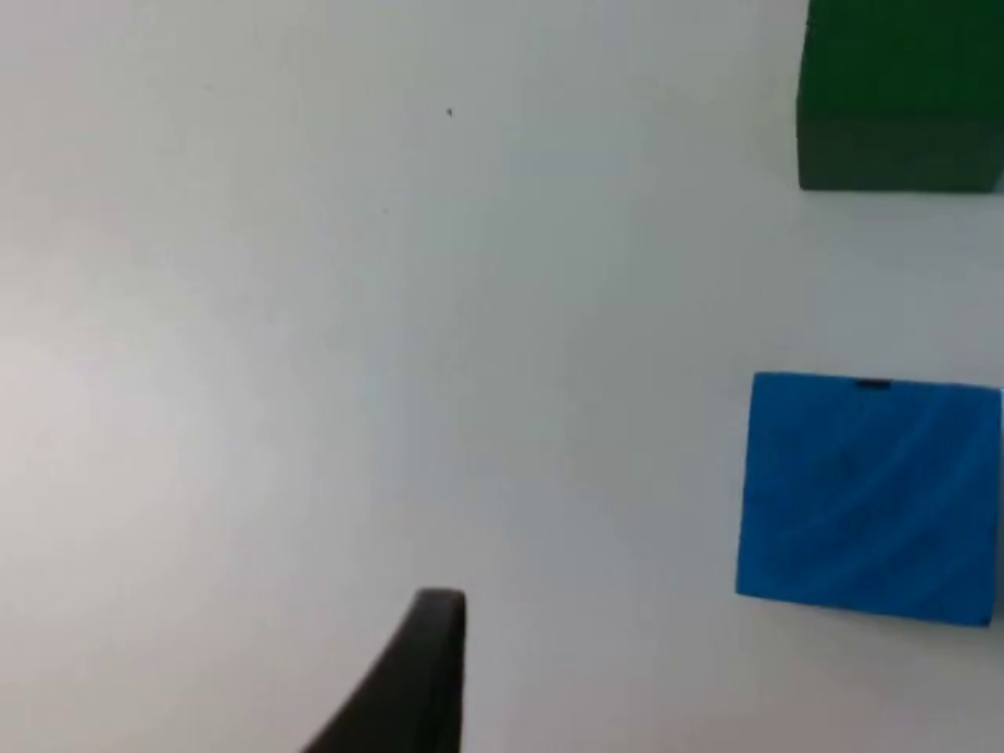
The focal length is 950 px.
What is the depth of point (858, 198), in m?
0.270
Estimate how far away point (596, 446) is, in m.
0.278
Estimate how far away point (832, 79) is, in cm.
22.8
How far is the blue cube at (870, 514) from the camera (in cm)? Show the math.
Real size ≈ 4.8 cm
Endpoints: (863, 613), (881, 380)
Apparent size = √((881 - 863)² + (613 - 380)²) = 234 px
Distance = focal length × real size / apparent size = 950 × 4.8 / 234 = 19.5 cm
